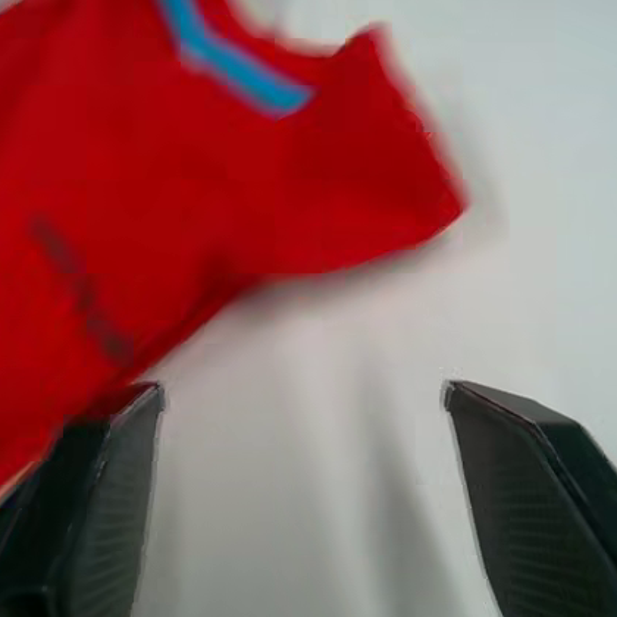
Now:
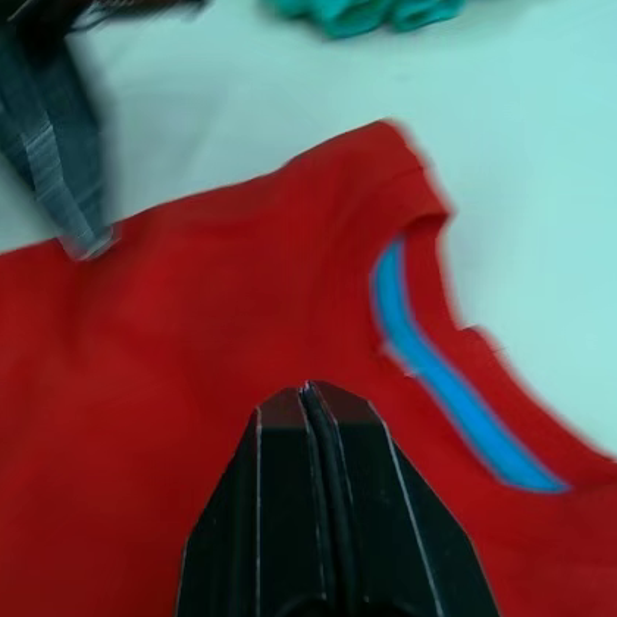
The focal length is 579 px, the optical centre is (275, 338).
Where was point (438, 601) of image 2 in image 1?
on the gripper
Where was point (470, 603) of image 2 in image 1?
on the gripper
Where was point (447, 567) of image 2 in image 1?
on the gripper
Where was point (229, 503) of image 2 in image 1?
on the gripper
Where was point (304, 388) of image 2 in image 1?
on the gripper
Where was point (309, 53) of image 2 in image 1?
out of view
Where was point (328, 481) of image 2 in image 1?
on the gripper
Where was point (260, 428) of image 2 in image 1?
on the gripper
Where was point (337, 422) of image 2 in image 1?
on the gripper
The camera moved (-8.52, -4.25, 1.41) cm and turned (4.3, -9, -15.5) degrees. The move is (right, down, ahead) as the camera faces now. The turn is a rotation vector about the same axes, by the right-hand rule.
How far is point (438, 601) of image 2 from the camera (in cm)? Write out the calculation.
In image 1: it moves with the camera, so can't triangulate
Estimated depth ≈ 5.6 cm
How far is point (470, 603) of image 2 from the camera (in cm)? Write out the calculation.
In image 1: it moves with the camera, so can't triangulate
Estimated depth ≈ 5.7 cm
